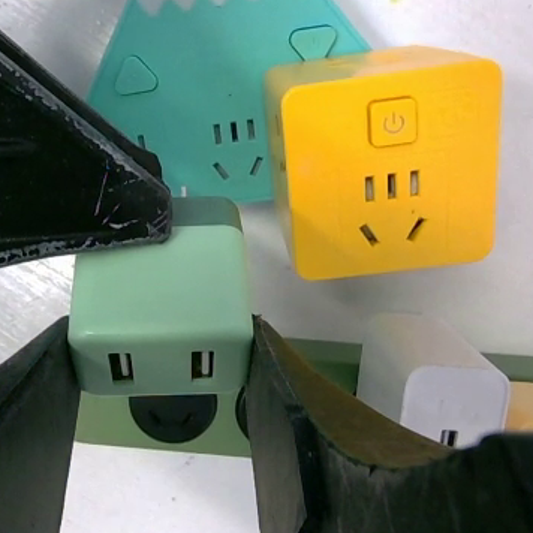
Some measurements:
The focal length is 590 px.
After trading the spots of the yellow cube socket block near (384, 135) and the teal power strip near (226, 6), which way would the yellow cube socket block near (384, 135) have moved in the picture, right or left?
Left.
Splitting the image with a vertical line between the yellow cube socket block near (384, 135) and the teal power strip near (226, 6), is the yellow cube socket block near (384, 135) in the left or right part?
Right.
